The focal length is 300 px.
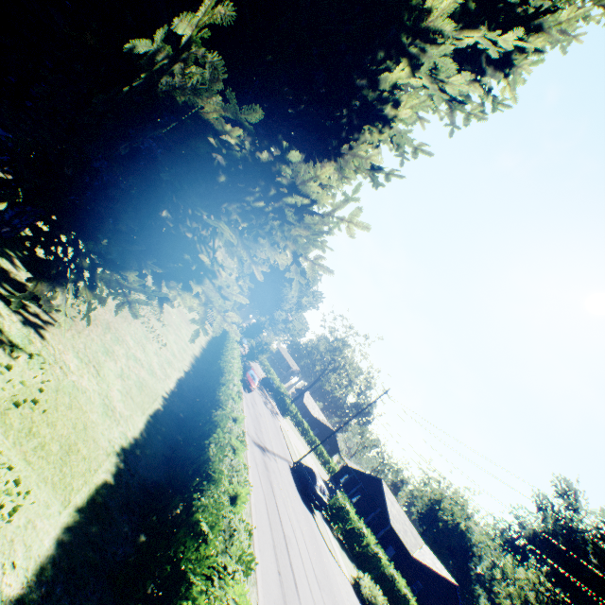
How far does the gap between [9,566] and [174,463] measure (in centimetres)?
408

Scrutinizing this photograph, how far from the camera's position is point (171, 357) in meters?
14.2

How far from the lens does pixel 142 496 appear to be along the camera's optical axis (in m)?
6.34

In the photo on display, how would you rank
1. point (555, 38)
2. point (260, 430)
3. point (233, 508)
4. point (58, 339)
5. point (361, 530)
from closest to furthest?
point (233, 508), point (58, 339), point (555, 38), point (260, 430), point (361, 530)

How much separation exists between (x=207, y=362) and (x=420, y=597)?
116 ft

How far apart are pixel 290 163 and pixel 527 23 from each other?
26.7ft

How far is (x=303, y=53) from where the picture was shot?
6.77 meters

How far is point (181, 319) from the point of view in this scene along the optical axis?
72.8ft

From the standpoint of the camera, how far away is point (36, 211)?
7559mm

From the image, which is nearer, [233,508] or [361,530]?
[233,508]

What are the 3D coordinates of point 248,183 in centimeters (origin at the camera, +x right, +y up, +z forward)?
(-132, 289, 737)

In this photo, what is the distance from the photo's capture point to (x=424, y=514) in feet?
204

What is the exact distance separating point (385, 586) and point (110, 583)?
32.6 m

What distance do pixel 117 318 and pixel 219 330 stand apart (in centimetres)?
511

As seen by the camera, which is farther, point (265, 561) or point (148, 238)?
point (265, 561)

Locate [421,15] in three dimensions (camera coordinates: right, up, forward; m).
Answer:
(2.96, 7.15, 7.54)

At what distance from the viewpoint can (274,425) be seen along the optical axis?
1312 inches

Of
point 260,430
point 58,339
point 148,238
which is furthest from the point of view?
point 260,430

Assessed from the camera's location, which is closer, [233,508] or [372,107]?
[233,508]

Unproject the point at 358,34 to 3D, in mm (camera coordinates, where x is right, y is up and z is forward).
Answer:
(1188, 5662, 6391)

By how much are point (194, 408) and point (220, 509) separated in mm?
7336

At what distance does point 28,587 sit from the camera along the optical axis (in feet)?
11.6

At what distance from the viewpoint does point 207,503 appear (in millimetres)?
4977
